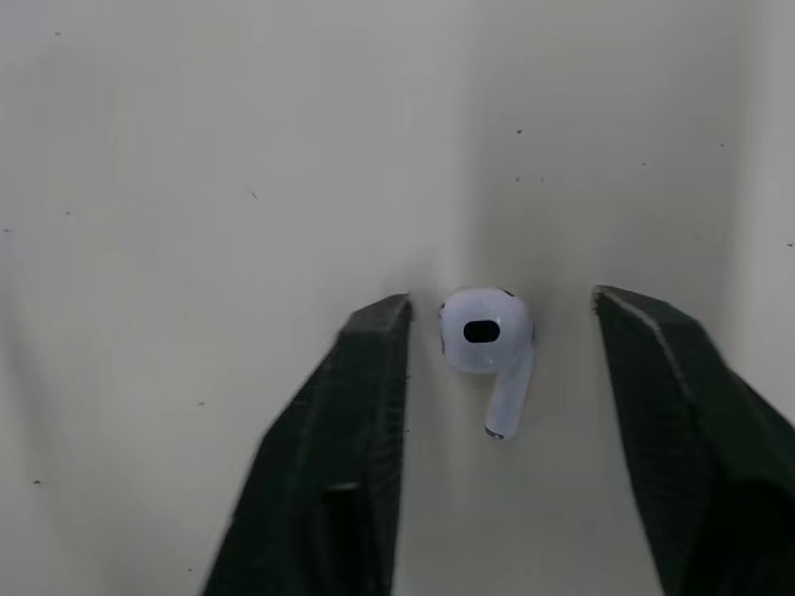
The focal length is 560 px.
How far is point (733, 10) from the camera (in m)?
0.093
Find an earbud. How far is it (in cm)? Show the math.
Location: (487, 337)
Edge pixels: (448, 363), (533, 363)
Size in the image = 533 - 448 = 85 px
Physical size: about 1.6 cm
Distance = focal length * physical size / size in the image = 560 * 1.6 / 85 = 10.5 cm
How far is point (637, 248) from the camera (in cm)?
10.3
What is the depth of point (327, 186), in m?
0.101
